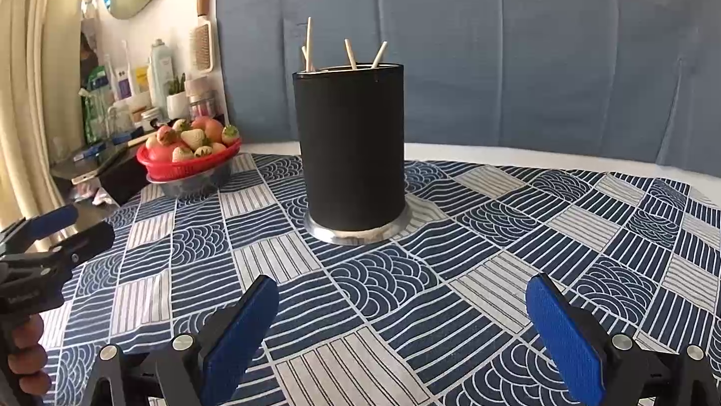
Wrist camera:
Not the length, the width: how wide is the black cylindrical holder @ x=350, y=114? Approx. 9.6 centimeters.
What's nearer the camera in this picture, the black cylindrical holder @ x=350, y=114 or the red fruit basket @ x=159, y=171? The black cylindrical holder.
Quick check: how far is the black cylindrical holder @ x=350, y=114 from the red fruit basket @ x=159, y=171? Approx. 30.2 centimeters.
